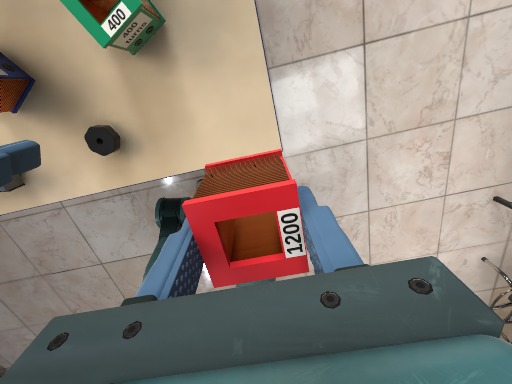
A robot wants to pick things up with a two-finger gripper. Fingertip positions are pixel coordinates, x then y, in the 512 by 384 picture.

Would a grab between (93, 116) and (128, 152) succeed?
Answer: Yes

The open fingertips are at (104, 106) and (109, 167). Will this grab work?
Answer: Yes

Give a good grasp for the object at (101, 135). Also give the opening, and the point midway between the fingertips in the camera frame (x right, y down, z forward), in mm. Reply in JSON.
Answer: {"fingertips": [[93, 117], [118, 158]], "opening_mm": 60, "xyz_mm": [-204, -73, 315]}

